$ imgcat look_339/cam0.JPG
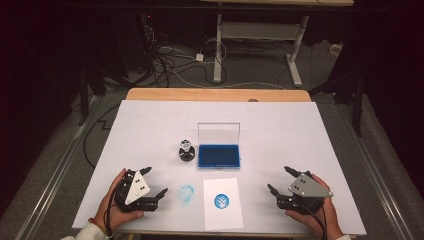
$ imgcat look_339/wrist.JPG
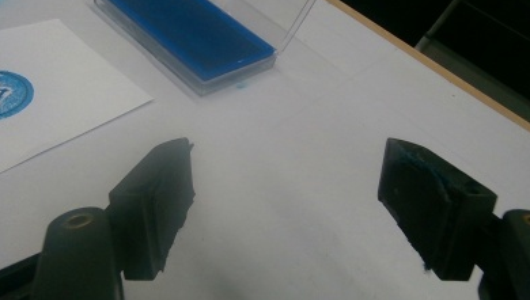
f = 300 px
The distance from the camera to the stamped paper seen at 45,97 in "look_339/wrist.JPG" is seventeen centimetres.
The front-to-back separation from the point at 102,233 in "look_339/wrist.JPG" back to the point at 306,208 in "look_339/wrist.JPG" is twelve centimetres.
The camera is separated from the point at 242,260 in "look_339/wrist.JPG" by fifteen centimetres.
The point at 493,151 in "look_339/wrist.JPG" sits twenty-nine centimetres from the camera.
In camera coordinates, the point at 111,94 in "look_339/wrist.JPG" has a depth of nineteen centimetres.
